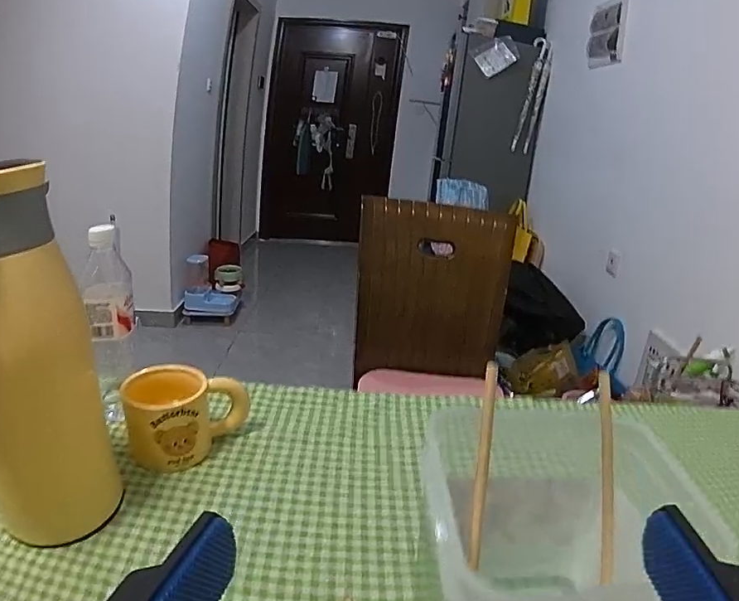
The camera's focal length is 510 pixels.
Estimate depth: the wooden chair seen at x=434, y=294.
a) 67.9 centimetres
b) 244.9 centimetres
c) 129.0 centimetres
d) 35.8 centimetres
c
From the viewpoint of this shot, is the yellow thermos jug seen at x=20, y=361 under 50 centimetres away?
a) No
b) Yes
b
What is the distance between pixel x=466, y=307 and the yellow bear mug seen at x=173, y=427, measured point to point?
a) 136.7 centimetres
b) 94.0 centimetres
b
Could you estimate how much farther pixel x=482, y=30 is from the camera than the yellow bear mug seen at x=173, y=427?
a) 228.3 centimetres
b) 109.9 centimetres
a
